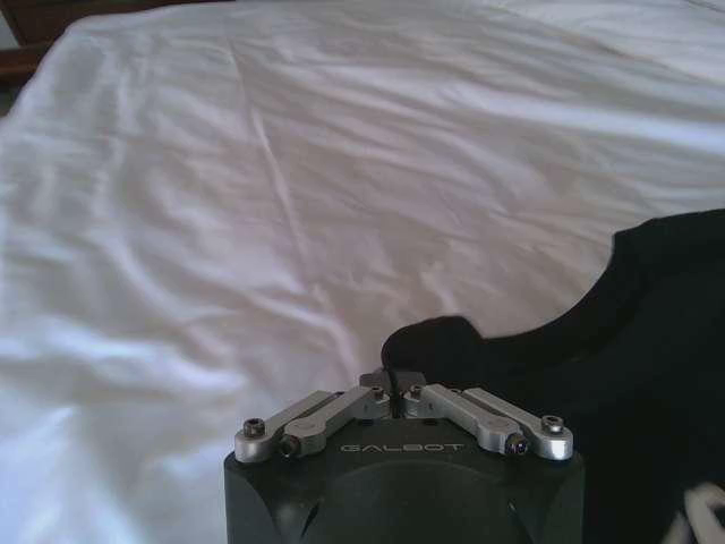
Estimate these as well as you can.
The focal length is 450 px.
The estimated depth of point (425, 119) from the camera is 0.642 metres.
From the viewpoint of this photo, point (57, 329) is 0.361 metres away.
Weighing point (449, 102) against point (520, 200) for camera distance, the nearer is point (520, 200).
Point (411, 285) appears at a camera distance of 0.400 metres.
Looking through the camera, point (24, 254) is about 0.433 metres away.
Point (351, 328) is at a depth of 0.356 metres.
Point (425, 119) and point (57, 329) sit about 0.516 metres from each other.
